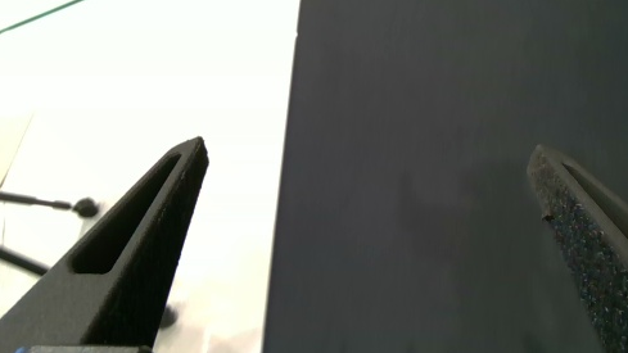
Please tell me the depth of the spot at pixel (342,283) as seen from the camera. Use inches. about 17 in
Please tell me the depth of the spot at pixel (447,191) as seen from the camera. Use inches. about 16 in
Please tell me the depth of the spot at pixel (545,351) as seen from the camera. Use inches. about 13 in
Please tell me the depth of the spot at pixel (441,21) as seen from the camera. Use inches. about 20 in
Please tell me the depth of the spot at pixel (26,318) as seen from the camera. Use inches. about 3 in
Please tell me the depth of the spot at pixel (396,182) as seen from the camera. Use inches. about 18 in
